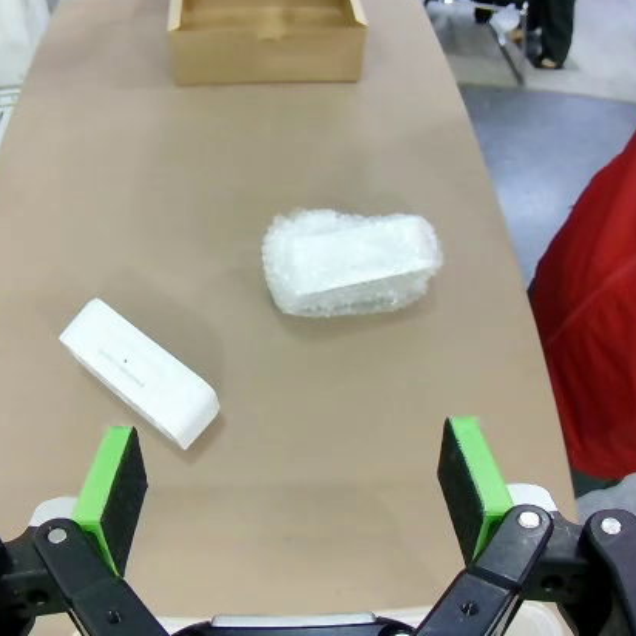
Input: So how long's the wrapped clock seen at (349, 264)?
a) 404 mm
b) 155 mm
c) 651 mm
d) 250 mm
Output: b)
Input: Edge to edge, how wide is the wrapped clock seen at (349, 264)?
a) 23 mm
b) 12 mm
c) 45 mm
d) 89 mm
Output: d)
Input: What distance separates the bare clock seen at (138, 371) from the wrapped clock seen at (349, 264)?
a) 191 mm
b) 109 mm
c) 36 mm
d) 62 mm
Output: a)
